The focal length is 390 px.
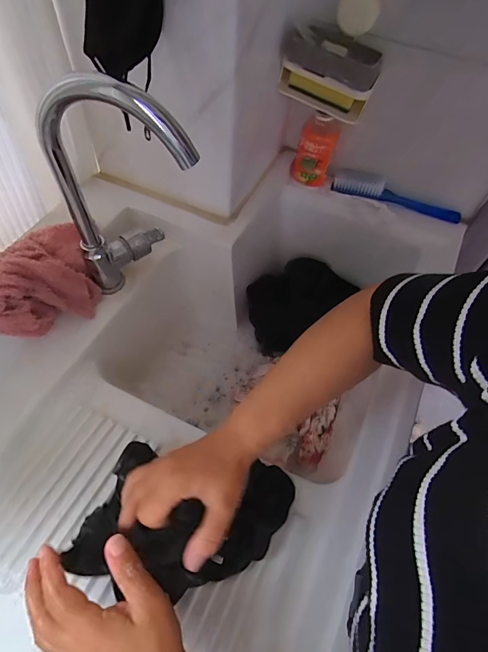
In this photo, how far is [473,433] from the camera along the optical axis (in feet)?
0.928

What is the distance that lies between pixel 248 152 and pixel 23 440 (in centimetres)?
55.1

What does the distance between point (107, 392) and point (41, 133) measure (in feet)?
1.049

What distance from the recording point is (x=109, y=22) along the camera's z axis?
0.430 meters

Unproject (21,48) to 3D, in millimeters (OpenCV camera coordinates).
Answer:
(-278, -346, 481)

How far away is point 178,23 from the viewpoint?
1.585 ft

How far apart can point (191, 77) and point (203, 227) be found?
8.29 inches

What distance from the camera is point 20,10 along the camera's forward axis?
17.73 inches

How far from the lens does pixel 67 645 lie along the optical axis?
11.51 inches

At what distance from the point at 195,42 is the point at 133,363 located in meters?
0.496

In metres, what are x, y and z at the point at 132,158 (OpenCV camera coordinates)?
(-0.194, -0.291, 0.670)

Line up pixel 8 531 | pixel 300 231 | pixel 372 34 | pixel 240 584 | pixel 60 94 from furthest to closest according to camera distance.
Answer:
1. pixel 300 231
2. pixel 372 34
3. pixel 8 531
4. pixel 240 584
5. pixel 60 94

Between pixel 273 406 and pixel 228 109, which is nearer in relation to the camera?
pixel 273 406

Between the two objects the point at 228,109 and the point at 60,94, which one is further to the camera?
the point at 228,109

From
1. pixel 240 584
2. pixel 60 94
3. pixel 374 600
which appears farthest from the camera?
pixel 240 584

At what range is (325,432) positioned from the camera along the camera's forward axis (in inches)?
25.12

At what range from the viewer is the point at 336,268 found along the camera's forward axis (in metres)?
0.774

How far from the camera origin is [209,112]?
22.81 inches

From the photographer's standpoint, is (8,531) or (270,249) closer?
(8,531)

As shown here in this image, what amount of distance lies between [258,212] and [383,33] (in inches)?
12.42

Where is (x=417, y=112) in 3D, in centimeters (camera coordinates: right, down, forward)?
(26.9, -33.1, 59.8)

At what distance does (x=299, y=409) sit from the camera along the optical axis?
0.388 m

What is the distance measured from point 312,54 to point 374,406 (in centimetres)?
48.5
